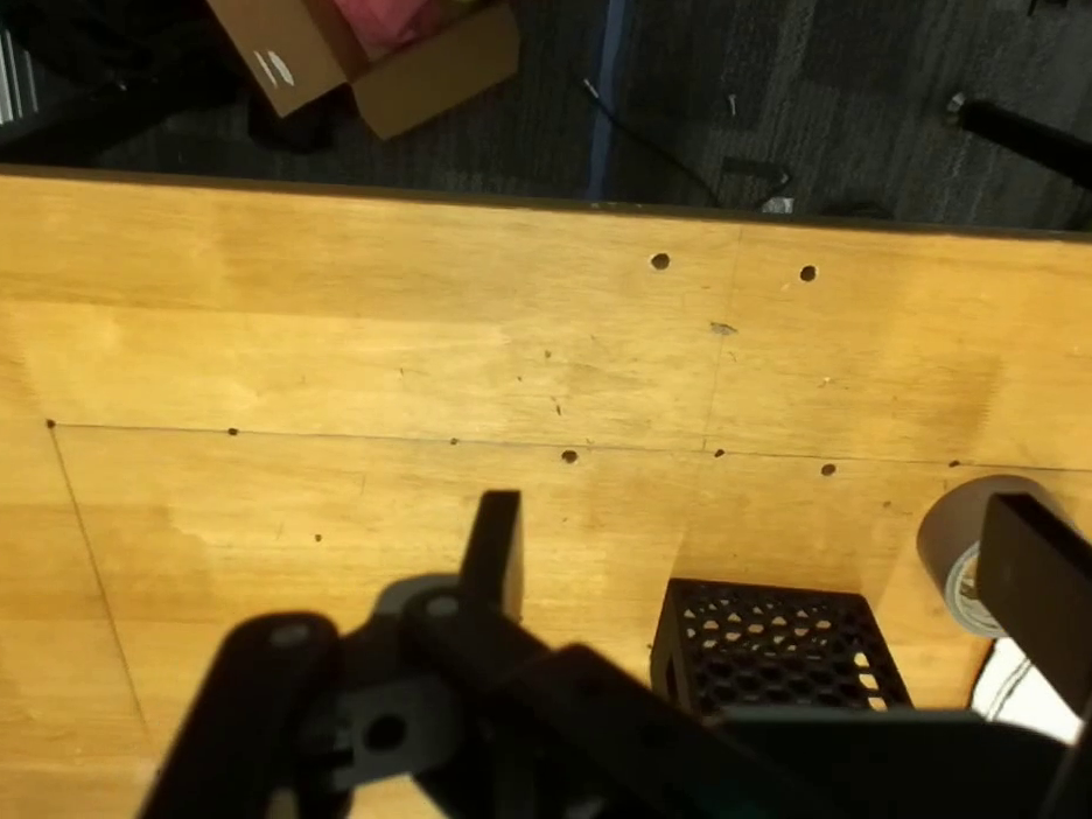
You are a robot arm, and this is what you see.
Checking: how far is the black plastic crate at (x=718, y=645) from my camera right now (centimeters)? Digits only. 53.2
